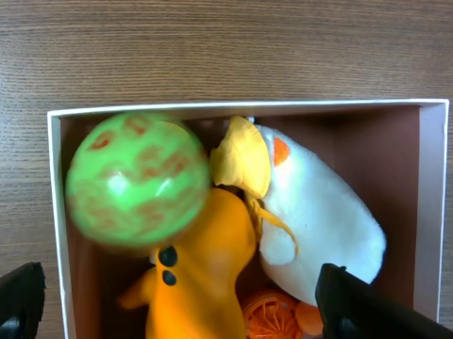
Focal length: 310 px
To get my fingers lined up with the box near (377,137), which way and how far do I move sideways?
12.3 cm right

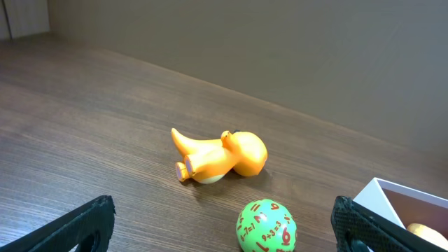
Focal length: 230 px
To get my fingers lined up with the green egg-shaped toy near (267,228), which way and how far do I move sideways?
4.2 cm right

